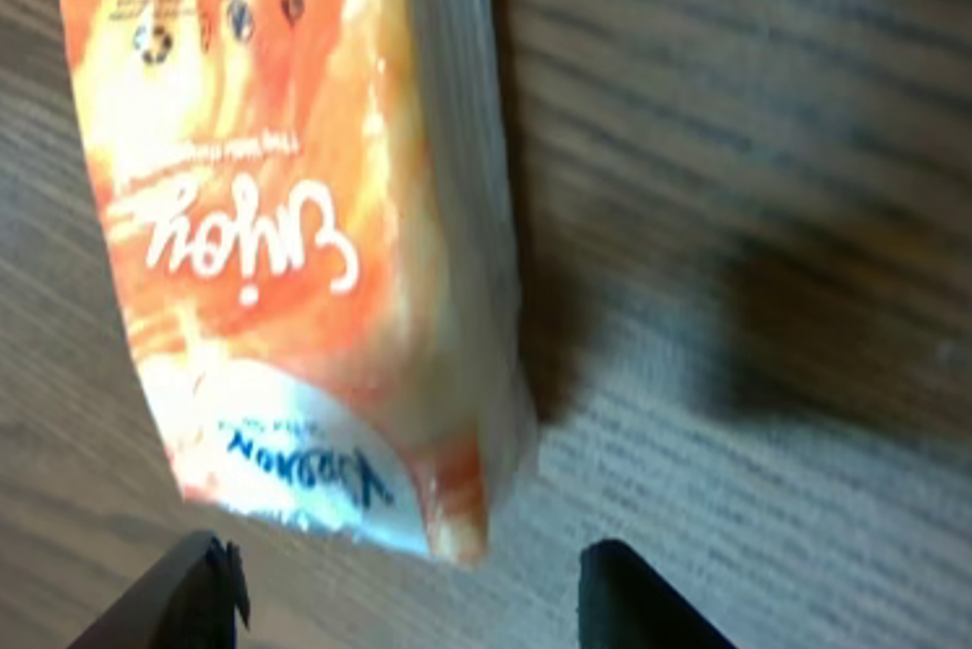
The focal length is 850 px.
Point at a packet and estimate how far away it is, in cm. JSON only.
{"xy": [282, 53], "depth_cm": 8.7}
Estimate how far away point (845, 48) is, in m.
0.089
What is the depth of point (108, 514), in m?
0.185
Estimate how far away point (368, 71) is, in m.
0.084
